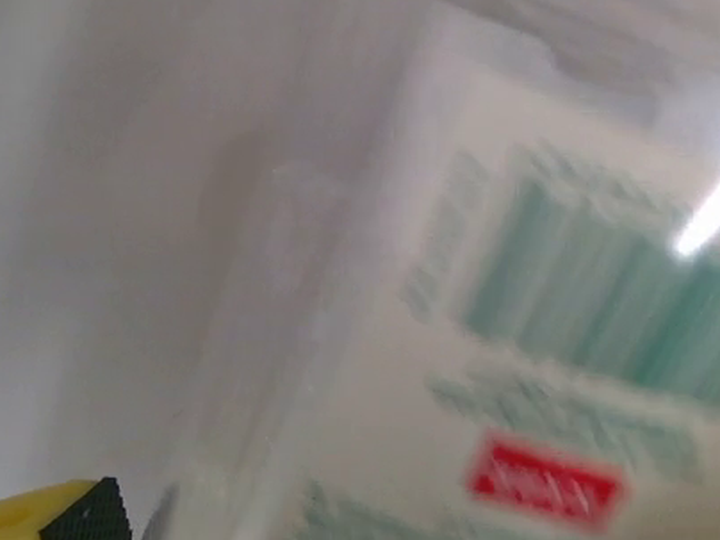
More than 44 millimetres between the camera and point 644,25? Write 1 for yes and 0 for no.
1
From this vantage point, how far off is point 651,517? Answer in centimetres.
7.7 centimetres
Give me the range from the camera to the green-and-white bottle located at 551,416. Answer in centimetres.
7.0 centimetres
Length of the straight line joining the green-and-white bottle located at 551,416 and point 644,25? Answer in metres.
0.064 metres
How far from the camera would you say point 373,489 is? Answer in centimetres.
7.4 centimetres
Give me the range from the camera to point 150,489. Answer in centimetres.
14.3 centimetres
